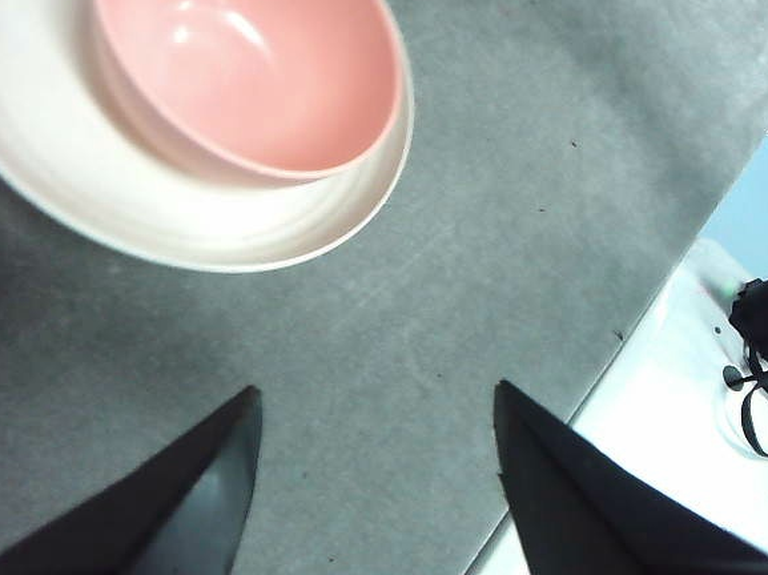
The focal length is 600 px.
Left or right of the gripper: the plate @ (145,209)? left
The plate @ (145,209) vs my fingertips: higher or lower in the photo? higher
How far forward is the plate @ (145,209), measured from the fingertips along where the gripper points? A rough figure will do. roughly 0.18 metres
